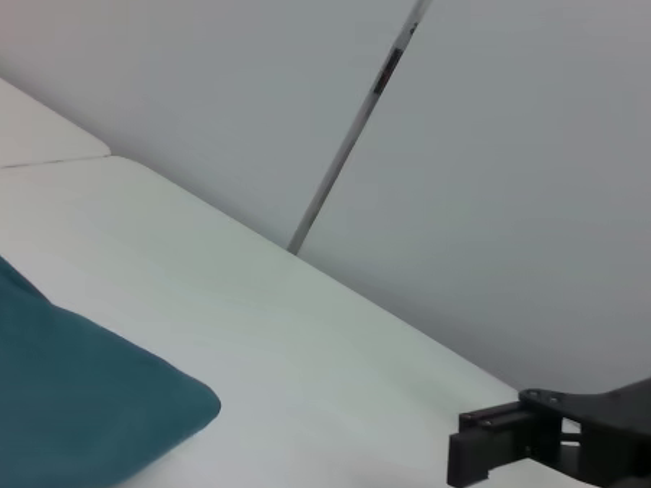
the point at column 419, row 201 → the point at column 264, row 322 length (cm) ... 21.6
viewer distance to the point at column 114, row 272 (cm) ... 58.7
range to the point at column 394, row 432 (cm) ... 57.5
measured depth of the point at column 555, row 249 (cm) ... 75.7
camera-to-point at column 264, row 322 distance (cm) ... 63.4
